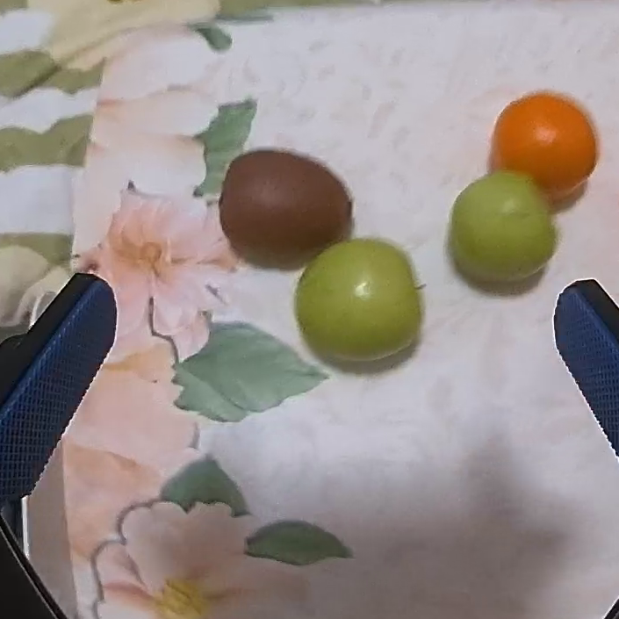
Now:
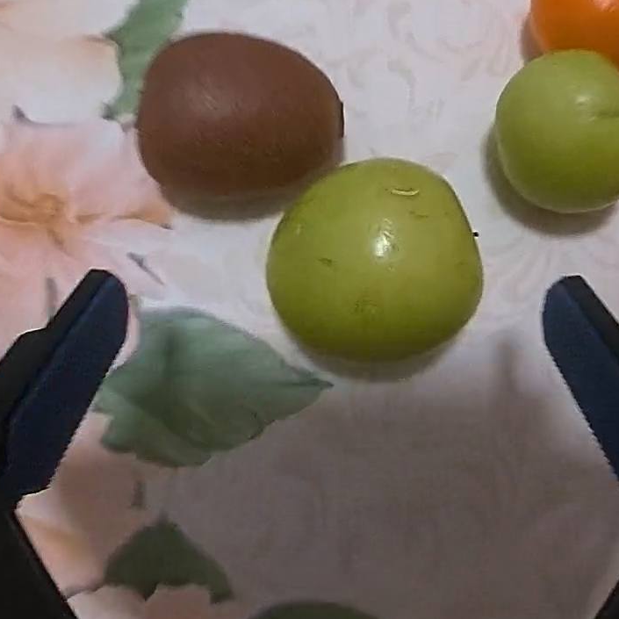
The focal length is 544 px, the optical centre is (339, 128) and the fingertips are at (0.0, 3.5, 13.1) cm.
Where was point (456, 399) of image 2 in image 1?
[408, 392]
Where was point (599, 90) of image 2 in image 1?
[517, 202]
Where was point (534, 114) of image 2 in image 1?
[470, 216]
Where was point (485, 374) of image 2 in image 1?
[430, 379]
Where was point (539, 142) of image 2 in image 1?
[472, 234]
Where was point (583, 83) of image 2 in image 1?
[507, 197]
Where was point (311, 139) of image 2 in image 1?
[328, 223]
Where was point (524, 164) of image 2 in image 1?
[465, 248]
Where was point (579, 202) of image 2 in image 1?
[499, 274]
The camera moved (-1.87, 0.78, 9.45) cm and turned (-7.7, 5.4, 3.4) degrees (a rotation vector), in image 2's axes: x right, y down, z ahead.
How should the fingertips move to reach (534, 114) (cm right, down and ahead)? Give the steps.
Same point in image 1: (470, 216)
Lens distortion: small
With the camera's turn undone = (470, 216) rotated by (7.7, -5.4, -3.4) degrees = (418, 135)
Parallax in x = 418 − 534 = -116 px
Pixels from centre = 418 − 339 = 79 px
Depth = (focal length × move right − pixels from centre × move ahead) ÷ parallax = (544 × (-1.87) − 79 × 9.45) ÷ (-116) = (-1017.28 − 746.55) ÷ (-116) = -1763.83 ÷ (-116) = 15.2 cm
Right of the camera ≈ 5.7 cm
Down from the camera ≈ -0.4 cm
From the fingertips = (right, down, depth) − fingertips = (5.7, -0.4, 15.2) − (0.0, 3.5, 13.1) = (5.7, -3.9, 2.1) cm
Would the fingertips close on that exact spot? no
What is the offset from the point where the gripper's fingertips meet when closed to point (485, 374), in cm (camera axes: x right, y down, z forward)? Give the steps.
Same point in image 1: (430, 379)
Lens distortion: significant, but it mostly cancels in the depth
With the camera's turn undone = (430, 379) rotated by (7.7, -5.4, -3.4) degrees = (386, 289)
Parallax in x = 386 − 485 = -99 px
Pixels from centre = 386 − 339 = 47 px
Depth = (focal length × move right − pixels from centre × move ahead) ÷ parallax = (544 × (-1.87) − 47 × 9.45) ÷ (-99) = (-1017.28 − 444.15) ÷ (-99) = -1461.43 ÷ (-99) = 14.8 cm
Right of the camera ≈ 4.4 cm
Down from the camera ≈ 7.5 cm
From the fingertips = (right, down, depth) − fingertips = (4.4, 7.5, 14.8) − (0.0, 3.5, 13.1) = (4.4, 4.0, 1.7) cm
Would the fingertips close on that exact spot? no
